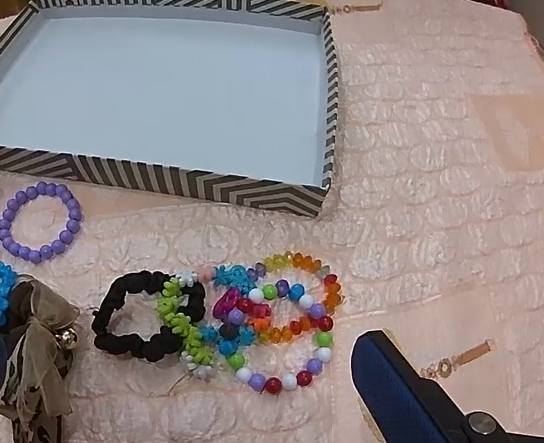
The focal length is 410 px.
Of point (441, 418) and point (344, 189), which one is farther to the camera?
point (344, 189)

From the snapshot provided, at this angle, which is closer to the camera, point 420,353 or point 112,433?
point 112,433

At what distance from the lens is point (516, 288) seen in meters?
0.276

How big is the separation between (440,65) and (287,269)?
30.4 cm

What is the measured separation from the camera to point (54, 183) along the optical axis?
0.282 metres

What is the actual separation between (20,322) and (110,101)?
0.210m

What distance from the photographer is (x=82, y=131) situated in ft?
1.011

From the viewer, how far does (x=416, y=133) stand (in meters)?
0.346

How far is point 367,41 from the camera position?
0.411m

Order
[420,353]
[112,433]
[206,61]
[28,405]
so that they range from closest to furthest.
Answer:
[28,405], [112,433], [420,353], [206,61]

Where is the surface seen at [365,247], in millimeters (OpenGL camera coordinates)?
(66, -18, -281)

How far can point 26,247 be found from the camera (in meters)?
0.247

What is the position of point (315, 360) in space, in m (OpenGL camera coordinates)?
(0.028, -0.080, -0.232)

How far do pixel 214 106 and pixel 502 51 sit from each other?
38.3 centimetres

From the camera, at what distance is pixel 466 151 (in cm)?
34.1

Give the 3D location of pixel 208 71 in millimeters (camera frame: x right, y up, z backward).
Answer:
(-55, 138, -357)

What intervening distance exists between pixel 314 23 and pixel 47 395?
1.304ft

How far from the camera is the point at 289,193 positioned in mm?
269

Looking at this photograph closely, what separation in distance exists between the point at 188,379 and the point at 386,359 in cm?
16.0

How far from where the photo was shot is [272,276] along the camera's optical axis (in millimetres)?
263

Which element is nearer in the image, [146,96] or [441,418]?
[441,418]

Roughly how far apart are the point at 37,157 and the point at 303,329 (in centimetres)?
22.0

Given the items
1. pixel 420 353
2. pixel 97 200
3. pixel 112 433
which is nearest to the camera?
pixel 112 433
